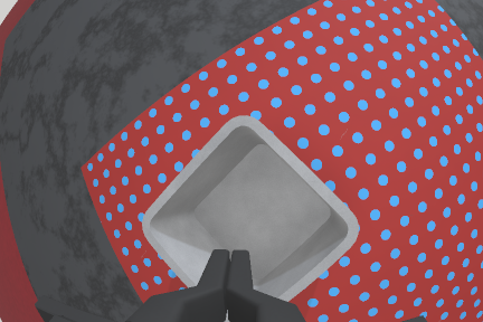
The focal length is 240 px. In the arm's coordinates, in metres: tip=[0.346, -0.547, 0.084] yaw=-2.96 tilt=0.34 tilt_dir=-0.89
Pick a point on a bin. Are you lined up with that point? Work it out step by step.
Bin: at (251, 212)
Spot straight below the gripper: (266, 222)
Gap right in the image ≈ -0.014 m
Gap up in the image ≈ 0.008 m
Image right, in the arm's axes = (cos(yaw), sin(yaw)) = (cos(-2.96), sin(-2.96)) = (-0.984, -0.181)
Image up, in the arm's axes = (-sin(yaw), cos(yaw)) = (0.181, -0.984)
Move = gap right × image right + gap up × image up = -0.014 × (-0.984, -0.181) + 0.008 × (0.181, -0.984) = (0.015, -0.005) m
Target = tip + move = (0.346, -0.547) + (0.015, -0.005) = (0.361, -0.552) m
Distance to move = √(0.015² + (-0.005)²) = 0.016 m
Lined up (within 0.02 m)? 0.016 < 0.02, so yes
